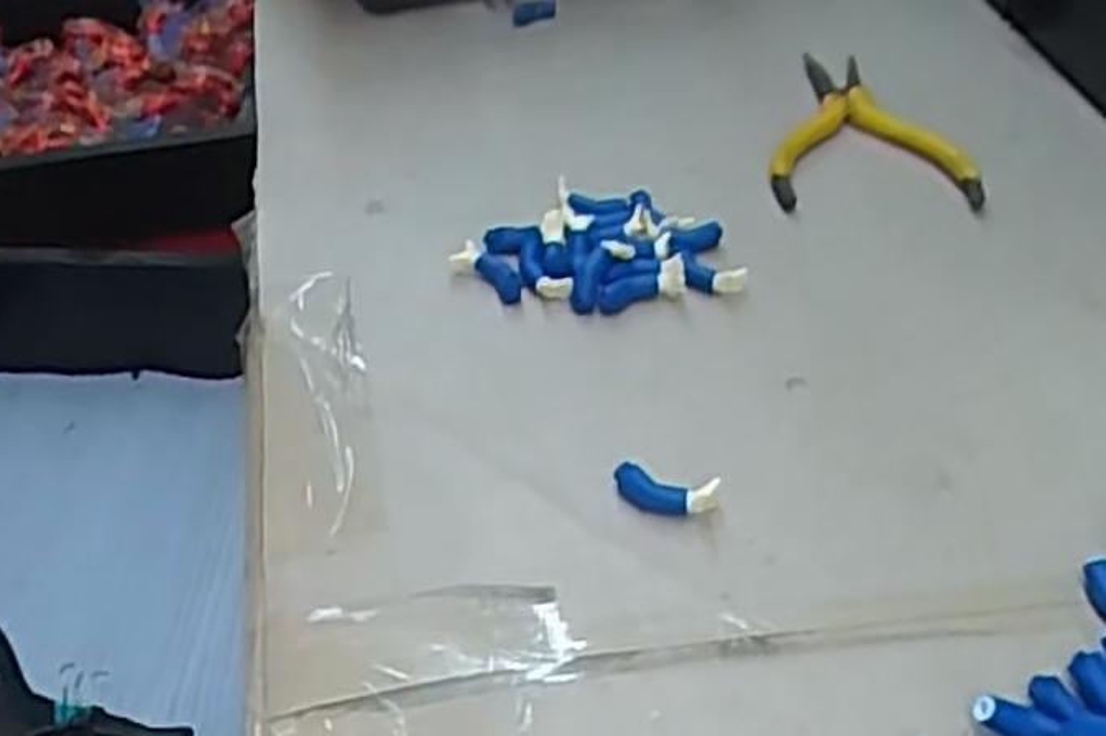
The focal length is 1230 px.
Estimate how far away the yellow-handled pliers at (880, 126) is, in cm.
50.9
